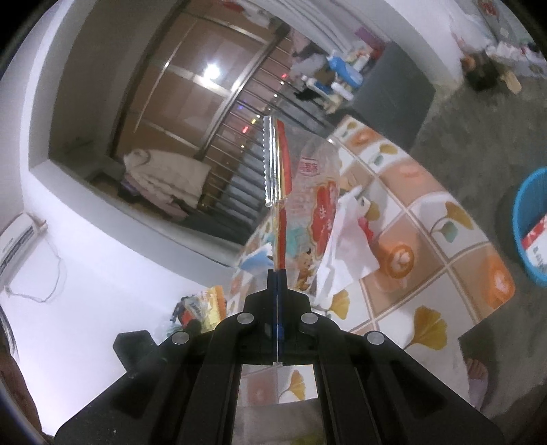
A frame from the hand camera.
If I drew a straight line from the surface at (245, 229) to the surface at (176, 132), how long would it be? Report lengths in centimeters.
Approximately 155.7 centimeters.
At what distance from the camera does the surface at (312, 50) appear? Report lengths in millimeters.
I'd estimate 1102 millimeters.
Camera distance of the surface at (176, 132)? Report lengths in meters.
Maybe 2.192 meters.
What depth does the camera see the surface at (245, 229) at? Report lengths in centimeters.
Maybe 275.8 centimeters.
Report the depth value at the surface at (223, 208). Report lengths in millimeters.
Roughly 2734 millimeters from the viewpoint.
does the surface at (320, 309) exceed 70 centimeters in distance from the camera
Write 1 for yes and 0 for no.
0
